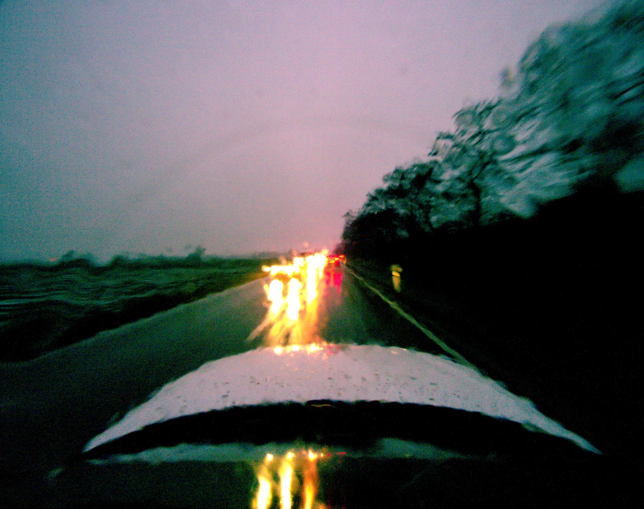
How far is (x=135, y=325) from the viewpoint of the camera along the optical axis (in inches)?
239

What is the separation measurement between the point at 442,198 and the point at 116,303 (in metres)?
21.6

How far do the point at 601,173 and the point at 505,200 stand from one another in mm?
6132

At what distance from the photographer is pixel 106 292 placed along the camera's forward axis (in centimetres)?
1970

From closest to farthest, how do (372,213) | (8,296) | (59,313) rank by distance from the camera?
(59,313)
(8,296)
(372,213)

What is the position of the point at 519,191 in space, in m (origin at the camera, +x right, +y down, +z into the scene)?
(13.18, -4.15, 16.48)

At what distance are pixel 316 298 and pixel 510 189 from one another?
708 inches

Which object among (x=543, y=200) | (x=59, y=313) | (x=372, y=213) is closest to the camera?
(x=543, y=200)

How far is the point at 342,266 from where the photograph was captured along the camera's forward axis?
24.1 meters

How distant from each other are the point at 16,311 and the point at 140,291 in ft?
20.9

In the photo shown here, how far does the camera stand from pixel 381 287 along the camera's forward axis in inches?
464

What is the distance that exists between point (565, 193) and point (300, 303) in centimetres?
990

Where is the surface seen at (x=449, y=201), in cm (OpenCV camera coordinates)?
(1017, -420, 1998)

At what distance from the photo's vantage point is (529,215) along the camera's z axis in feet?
32.5

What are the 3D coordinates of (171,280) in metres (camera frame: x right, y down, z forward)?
(-18.87, 3.31, 29.23)

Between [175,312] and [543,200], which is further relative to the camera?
[543,200]

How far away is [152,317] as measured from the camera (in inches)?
264

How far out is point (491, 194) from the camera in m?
14.8

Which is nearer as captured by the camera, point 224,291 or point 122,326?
point 122,326

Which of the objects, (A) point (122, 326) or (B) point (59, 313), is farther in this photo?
(B) point (59, 313)

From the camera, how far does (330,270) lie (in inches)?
951

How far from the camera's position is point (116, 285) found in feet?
80.4

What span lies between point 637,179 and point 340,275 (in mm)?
18909
